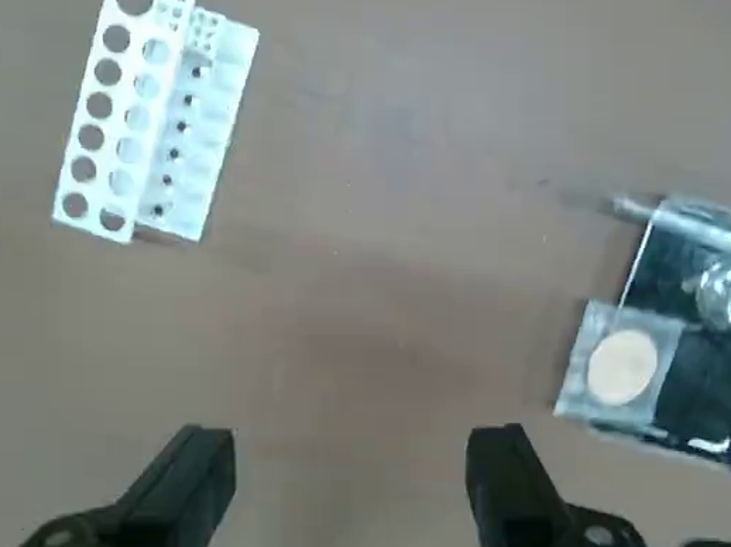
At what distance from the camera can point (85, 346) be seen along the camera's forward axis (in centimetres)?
60.5

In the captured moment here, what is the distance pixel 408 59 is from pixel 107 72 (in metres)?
0.27

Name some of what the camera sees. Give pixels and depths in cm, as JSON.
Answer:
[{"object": "tray", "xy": [717, 346], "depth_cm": 56.8}]

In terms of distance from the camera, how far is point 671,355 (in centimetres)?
56.9

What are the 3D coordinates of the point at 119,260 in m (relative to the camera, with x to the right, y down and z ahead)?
(-0.259, -0.014, 0.585)

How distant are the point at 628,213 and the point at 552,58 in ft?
0.57

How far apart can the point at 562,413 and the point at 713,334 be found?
7.15 inches

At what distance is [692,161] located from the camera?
534 millimetres

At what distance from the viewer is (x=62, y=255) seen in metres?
0.59

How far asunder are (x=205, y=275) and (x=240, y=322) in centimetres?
6.2

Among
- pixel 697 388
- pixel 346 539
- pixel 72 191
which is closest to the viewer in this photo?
pixel 72 191

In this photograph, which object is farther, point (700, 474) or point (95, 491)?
point (95, 491)

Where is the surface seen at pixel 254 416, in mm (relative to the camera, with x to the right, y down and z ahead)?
(-122, 158, 610)

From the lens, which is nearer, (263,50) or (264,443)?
(263,50)

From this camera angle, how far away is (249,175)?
56.2cm

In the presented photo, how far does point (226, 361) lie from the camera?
600mm

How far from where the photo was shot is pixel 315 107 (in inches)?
21.47

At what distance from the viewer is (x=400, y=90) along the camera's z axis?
53.8 cm
